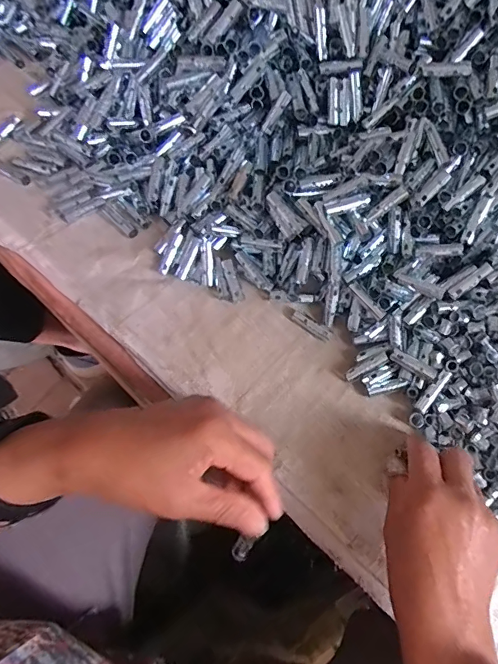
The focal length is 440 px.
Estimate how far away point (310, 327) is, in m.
0.382
